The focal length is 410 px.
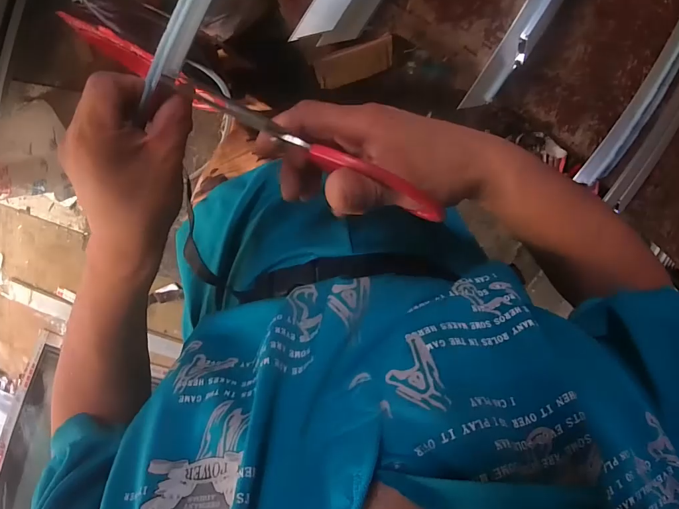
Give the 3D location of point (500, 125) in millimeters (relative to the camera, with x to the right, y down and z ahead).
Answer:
(633, -464, 1415)

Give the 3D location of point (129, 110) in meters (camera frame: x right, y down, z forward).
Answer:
(-0.129, -0.091, 0.219)

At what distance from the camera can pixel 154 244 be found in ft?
0.813

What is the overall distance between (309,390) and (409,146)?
5.93 inches

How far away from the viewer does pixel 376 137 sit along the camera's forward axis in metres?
0.240

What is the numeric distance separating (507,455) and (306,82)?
1.444 metres

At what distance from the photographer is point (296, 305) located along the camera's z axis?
271mm

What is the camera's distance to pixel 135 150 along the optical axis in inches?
8.50

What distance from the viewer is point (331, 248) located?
323mm

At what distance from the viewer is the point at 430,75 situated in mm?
1222

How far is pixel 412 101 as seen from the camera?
1.275m

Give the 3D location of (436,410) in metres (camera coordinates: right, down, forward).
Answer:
(0.047, 0.071, 0.175)

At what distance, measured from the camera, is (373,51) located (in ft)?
3.395

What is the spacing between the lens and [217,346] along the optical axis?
0.281m
